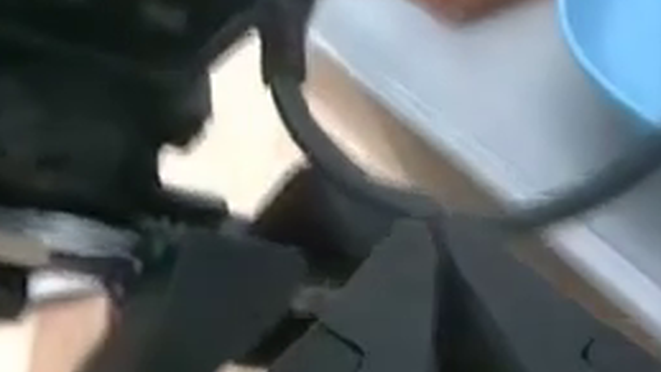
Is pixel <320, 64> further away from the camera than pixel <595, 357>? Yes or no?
yes

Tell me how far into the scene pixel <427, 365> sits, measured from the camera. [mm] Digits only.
69

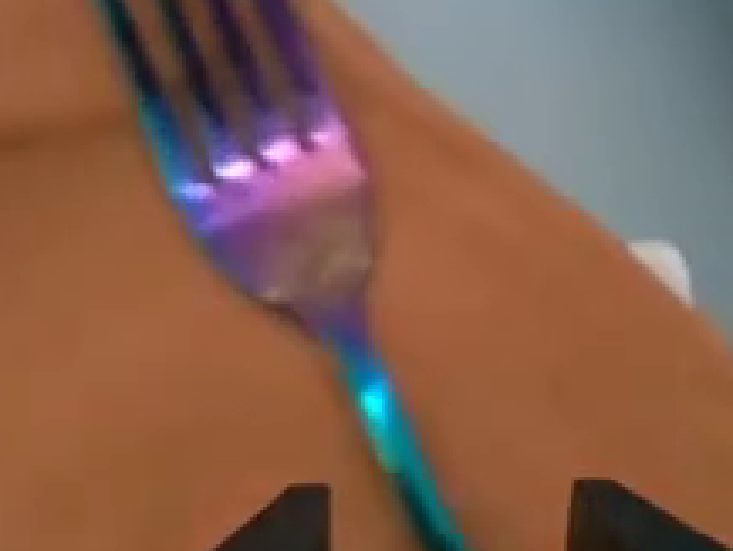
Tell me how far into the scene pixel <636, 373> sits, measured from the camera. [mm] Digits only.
150

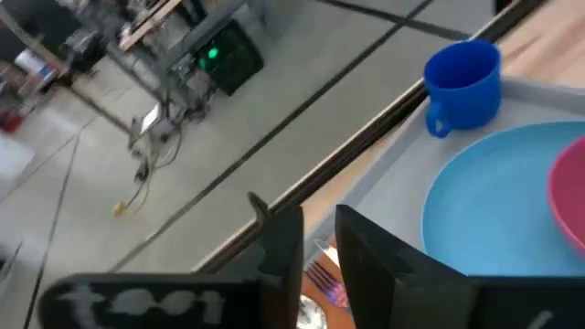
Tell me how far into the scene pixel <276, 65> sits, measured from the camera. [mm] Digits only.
2771

